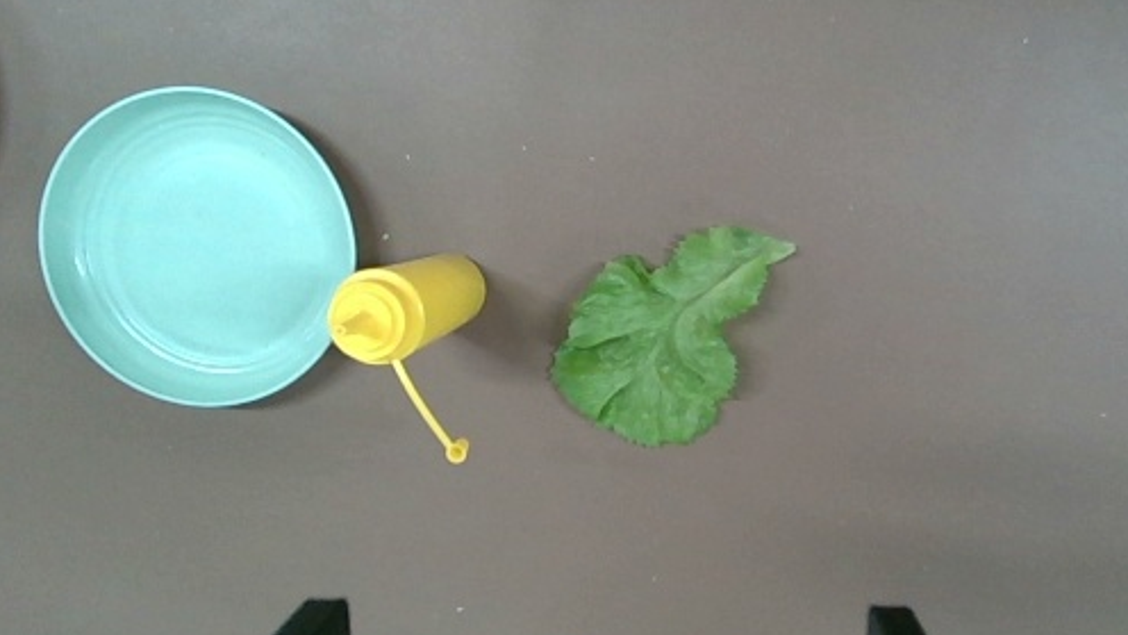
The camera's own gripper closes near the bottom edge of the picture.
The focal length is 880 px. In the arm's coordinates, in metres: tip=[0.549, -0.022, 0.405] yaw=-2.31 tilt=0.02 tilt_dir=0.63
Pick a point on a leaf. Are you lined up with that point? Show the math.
Leaf: at (647, 363)
Spot straight below the gripper: (665, 329)
Error right in the image ≈ -0.012 m
Error up in the image ≈ -0.022 m
Image right, in the arm's axes = (cos(yaw), sin(yaw)) = (cos(-2.31), sin(-2.31)) = (-0.674, -0.739)
Image up, in the arm's axes = (-sin(yaw), cos(yaw)) = (0.739, -0.674)
Move = error right * image right + error up * image up = -0.012 * (-0.674, -0.739) + (-0.022) * (0.739, -0.674) = (-0.008, 0.024) m
New position = tip + move = (0.549, -0.022) + (-0.008, 0.024) = (0.541, 0.002) m
Length of the move = sqrt((-0.008)^2 + 0.024^2) = 0.025 m
Lined up (within 0.02 m)? 0.025 >= 0.02, so no
